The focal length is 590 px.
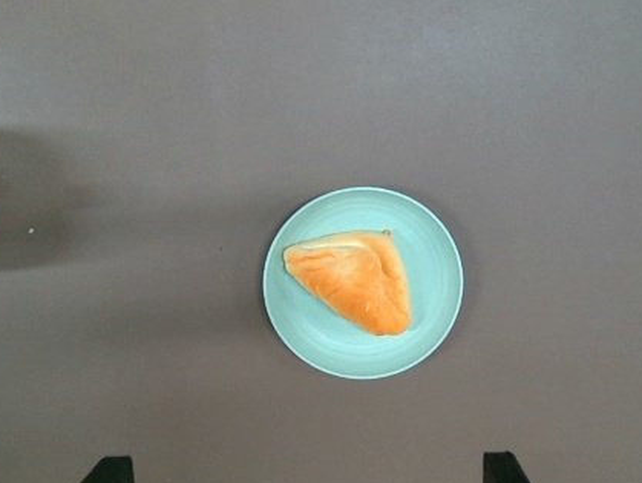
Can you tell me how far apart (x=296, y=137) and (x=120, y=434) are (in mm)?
381

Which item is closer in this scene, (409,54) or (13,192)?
(409,54)

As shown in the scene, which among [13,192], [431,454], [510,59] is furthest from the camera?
[431,454]

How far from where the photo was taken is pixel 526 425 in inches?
25.15

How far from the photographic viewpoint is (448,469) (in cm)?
65.4

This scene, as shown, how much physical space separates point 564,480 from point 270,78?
1.783ft

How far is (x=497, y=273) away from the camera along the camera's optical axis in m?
0.605

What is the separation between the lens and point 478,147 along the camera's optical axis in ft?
1.902

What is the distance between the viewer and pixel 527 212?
59.0 centimetres

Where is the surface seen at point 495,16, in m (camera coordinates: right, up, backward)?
(0.166, 0.215, -0.554)

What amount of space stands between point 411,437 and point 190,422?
24.4 cm

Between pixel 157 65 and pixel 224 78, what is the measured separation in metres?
0.066

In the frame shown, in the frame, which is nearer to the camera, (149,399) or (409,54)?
(409,54)

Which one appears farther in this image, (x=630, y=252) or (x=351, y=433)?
(x=351, y=433)

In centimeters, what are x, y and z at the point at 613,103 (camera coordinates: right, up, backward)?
(28.8, 13.6, -56.5)

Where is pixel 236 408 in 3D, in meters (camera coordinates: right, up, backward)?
(-0.091, -0.183, -0.649)

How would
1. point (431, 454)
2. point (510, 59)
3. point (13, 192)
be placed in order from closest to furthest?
point (510, 59) → point (13, 192) → point (431, 454)

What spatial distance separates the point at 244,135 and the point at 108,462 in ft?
1.510

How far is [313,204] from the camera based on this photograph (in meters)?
0.585

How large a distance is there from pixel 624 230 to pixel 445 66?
25.0 cm

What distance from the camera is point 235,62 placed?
22.60 inches

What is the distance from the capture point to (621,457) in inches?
25.28

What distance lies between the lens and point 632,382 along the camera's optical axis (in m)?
0.623
